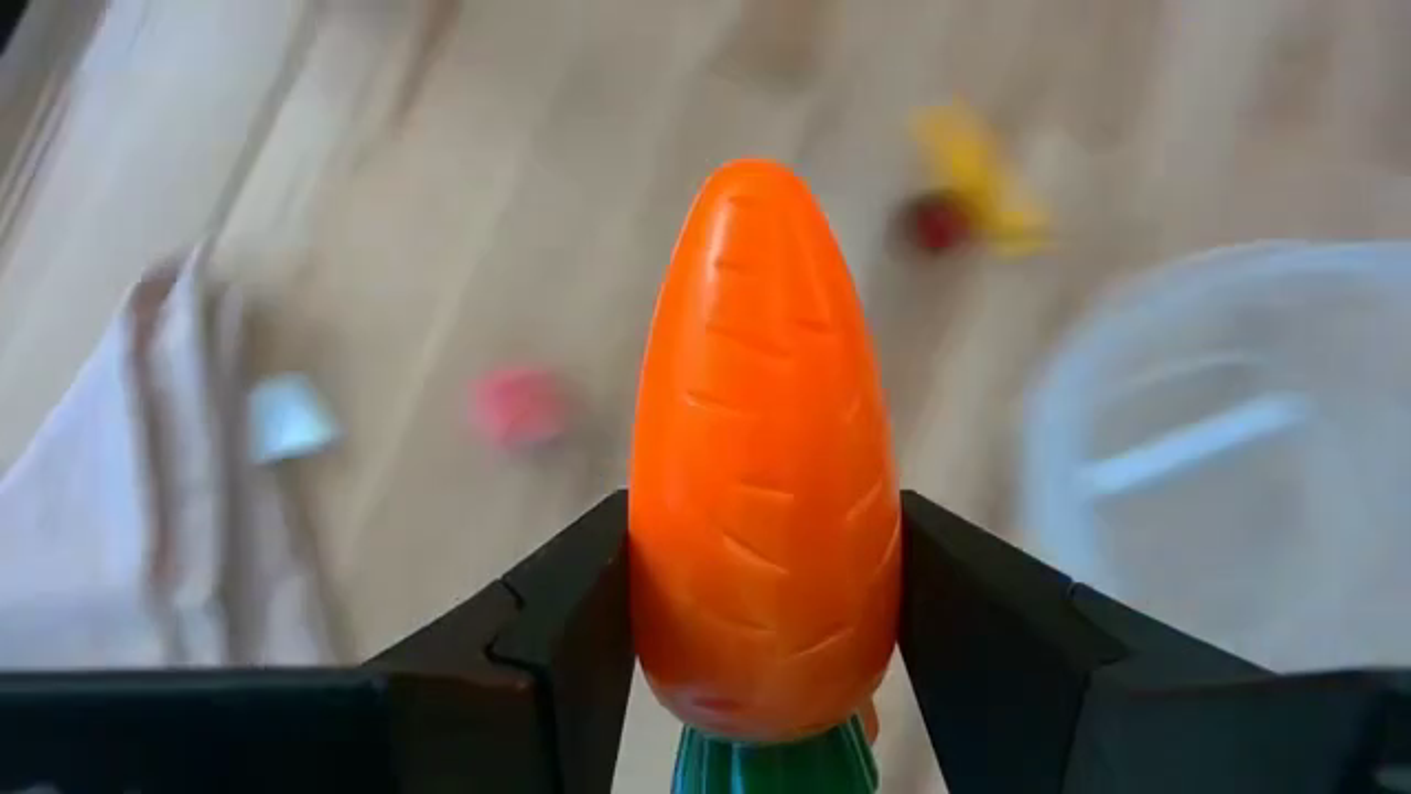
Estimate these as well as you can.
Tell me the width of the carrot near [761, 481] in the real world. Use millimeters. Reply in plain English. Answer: About 32 mm.
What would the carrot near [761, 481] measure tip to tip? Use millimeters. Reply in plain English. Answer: I'd say 73 mm.
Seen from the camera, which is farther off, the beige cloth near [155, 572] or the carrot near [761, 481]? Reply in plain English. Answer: The beige cloth, I'd say.
